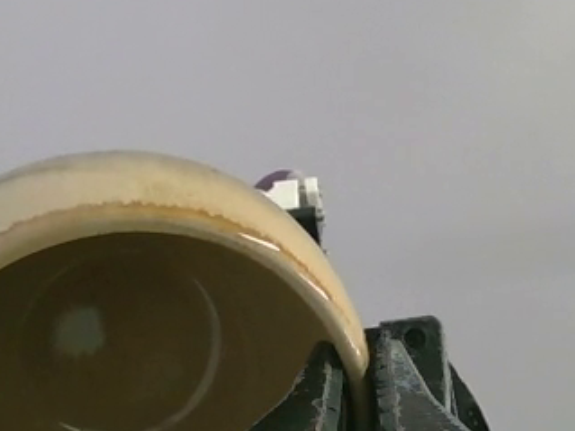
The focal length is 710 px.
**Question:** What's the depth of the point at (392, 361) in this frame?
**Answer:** 0.124 m

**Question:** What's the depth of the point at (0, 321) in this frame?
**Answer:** 0.160 m

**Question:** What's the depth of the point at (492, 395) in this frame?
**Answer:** 0.630 m

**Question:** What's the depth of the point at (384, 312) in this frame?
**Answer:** 0.644 m

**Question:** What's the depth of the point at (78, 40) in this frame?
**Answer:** 0.691 m

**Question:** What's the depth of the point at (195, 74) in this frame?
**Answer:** 0.682 m

